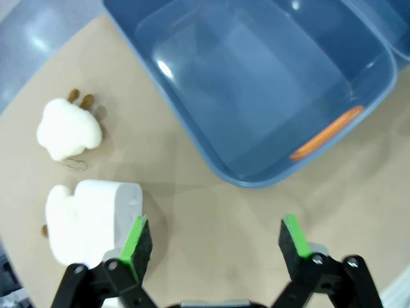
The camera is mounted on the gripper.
- What's the camera's distance to the surface at (191, 93)? A rough figure will do. Answer in a sentence.
- That's 26 cm.
- What's the camera's distance to the plush at (60, 226)? A rough figure will do. Answer in a sentence.
- I'd say 23 cm.
- Work out how far the surface at (377, 282) is from the camera's viewpoint. A rough figure will do. Answer in a sentence.
- Its depth is about 21 cm.
- Tell me the distance between the surface at (324, 135) and the plush at (60, 226). A rough figure will do. Answer in a sentence.
- They're about 29 cm apart.
- So how far away from us is the surface at (324, 135) in this picture? A rough figure will do. Tell me briefly.
- Approximately 18 cm.
- What's the camera's distance to the surface at (402, 124)? A rough figure will do. Tell me briefly.
- Roughly 23 cm.
- Measure the straight-line distance from the surface at (168, 142) to the surface at (172, 196). A rough figure will do. Answer in a sentence.
- They're about 6 cm apart.
